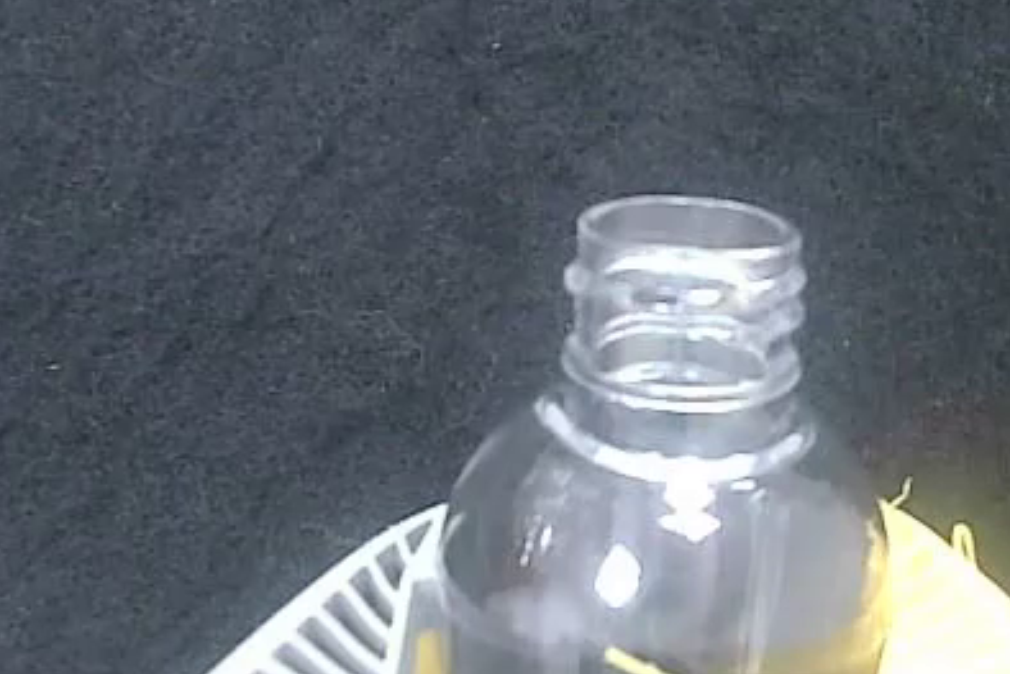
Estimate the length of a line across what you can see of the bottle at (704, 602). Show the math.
Actual size: about 4.1 cm
Opposite edges: (442, 602), (877, 602)
Apparent size = 877 - 442 = 435 px
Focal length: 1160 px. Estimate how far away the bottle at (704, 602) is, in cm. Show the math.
Distance = focal length * actual size / apparent size = 1160 * 4.1 / 435 = 10.9 cm
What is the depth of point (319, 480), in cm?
17.4
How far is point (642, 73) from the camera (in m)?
0.20
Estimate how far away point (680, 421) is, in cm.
10.6
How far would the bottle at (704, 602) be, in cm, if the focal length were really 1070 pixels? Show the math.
Distance = focal length * actual size / apparent size = 1070 * 4.1 / 435 = 10.1 cm
